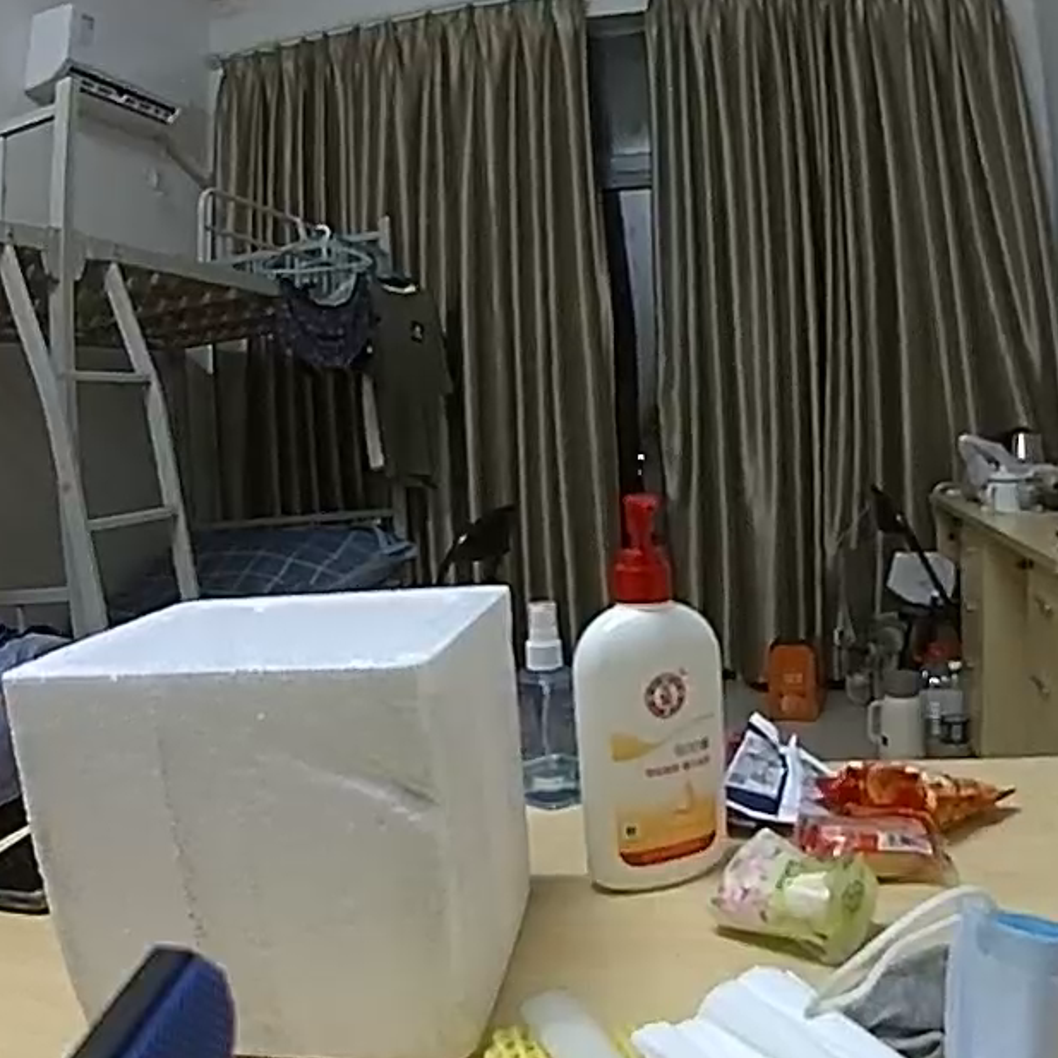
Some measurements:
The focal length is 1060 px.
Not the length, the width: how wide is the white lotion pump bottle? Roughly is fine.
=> 7 centimeters
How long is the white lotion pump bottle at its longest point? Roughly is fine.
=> It comes to about 20 centimeters.
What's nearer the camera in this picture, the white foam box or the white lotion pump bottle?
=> That would be the white foam box.
